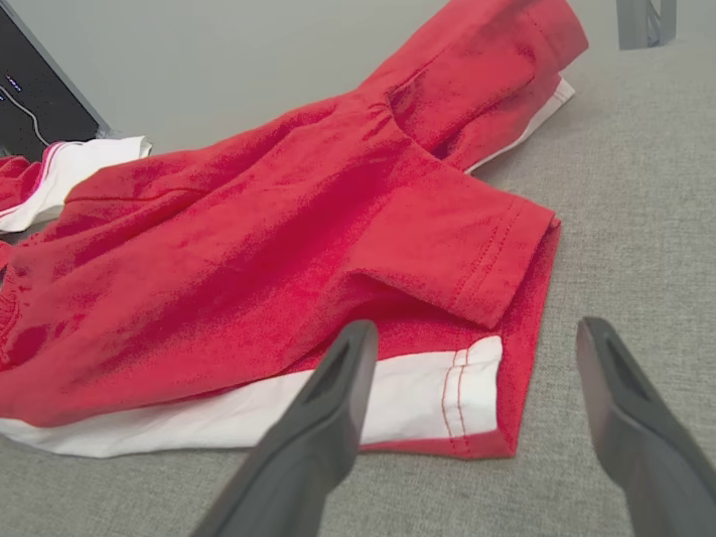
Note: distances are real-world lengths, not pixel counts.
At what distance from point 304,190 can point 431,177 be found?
0.053 metres

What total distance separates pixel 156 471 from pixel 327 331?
8.5 centimetres

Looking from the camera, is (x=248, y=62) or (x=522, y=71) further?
(x=248, y=62)

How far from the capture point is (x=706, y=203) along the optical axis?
0.595 feet

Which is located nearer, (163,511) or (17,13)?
(163,511)

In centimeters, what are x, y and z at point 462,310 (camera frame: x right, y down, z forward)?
(3.7, 1.5, 17.5)

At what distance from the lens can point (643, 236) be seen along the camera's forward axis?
18.3 cm

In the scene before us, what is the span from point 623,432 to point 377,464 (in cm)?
10.7

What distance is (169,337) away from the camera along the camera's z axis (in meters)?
0.215

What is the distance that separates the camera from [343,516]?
16.5cm

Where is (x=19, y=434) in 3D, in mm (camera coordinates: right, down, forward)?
(-146, 72, 251)

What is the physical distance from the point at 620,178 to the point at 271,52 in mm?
682

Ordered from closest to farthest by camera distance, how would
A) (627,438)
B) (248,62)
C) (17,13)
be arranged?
1. (627,438)
2. (248,62)
3. (17,13)

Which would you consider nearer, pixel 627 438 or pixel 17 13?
pixel 627 438

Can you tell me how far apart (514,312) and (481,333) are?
0.050 ft

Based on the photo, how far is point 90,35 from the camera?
0.908 meters

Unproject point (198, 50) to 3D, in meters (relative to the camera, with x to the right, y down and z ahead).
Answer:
(-0.246, -0.342, 0.835)

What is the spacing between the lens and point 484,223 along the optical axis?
19.0 cm

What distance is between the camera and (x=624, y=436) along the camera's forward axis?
0.248 ft

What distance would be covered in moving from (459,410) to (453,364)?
2.1 cm

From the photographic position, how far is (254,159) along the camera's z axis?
0.237 m

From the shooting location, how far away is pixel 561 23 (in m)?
0.222

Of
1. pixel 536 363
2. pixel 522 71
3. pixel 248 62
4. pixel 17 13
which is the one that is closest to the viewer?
pixel 536 363
